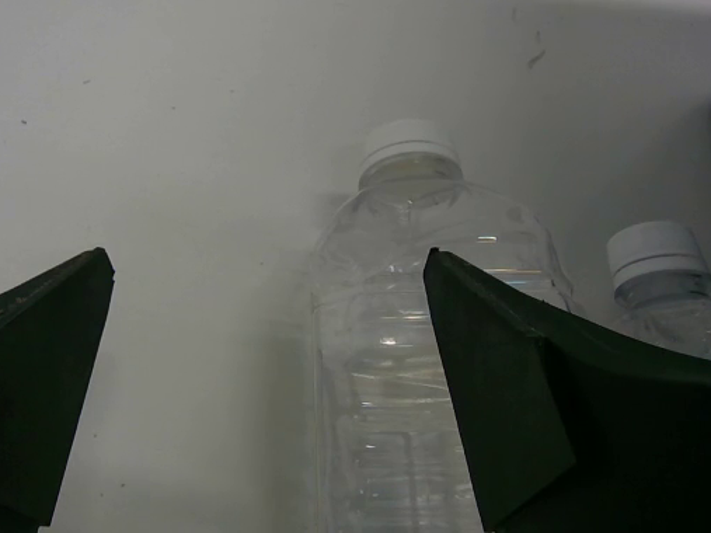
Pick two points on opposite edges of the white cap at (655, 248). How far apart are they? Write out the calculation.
Real size ≈ 1.8 cm
Endpoints: (652, 222), (659, 270)
Apparent size = √((659 − 652)² + (270 − 222)²) = 49 px
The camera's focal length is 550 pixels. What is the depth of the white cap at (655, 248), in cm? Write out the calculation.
Depth = focal length × real size / apparent size = 550 × 1.8 / 49 = 20.2 cm
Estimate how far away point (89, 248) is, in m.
0.246
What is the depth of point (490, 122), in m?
0.280
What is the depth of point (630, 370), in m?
0.068
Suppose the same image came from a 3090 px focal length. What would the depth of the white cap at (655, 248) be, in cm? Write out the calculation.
Depth = focal length × real size / apparent size = 3090 × 1.8 / 49 = 113.5 cm
